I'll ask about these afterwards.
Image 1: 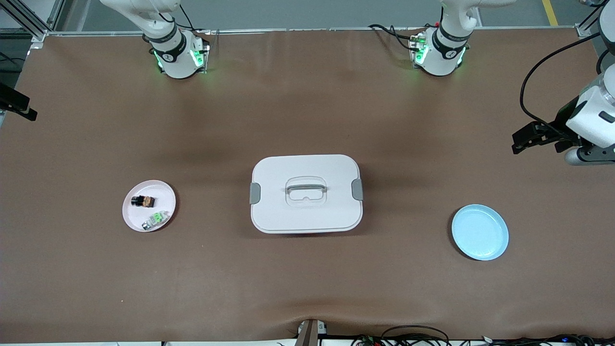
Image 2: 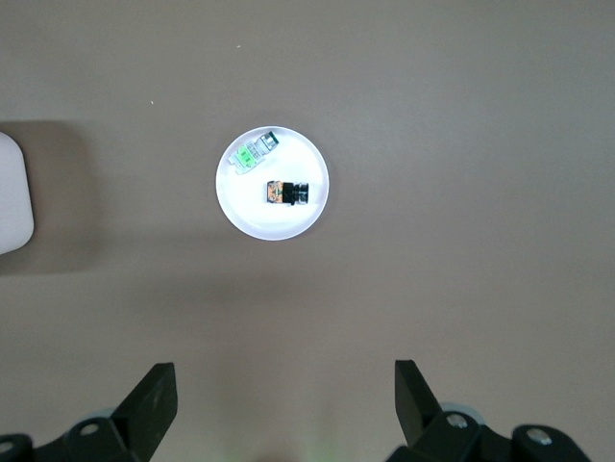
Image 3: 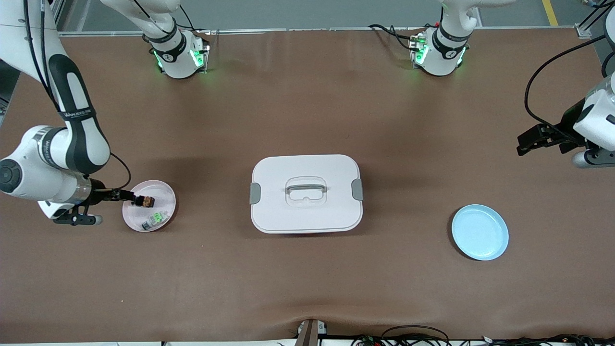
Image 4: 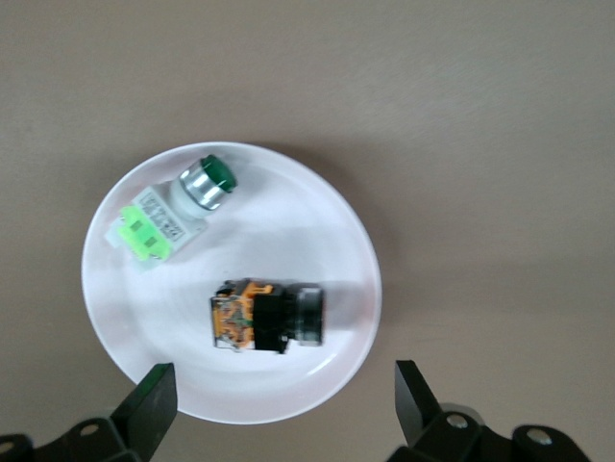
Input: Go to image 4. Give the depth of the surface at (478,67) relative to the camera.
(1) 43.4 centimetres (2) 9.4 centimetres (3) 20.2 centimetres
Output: 3
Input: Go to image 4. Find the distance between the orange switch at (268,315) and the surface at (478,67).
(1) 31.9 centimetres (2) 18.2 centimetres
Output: 2
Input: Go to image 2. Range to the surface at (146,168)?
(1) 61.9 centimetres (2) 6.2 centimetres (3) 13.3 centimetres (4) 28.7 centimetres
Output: 1
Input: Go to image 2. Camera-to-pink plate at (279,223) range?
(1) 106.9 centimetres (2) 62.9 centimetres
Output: 2
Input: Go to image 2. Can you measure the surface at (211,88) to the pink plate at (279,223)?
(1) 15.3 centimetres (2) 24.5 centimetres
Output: 2
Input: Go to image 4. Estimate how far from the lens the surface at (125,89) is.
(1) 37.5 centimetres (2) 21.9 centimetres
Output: 2
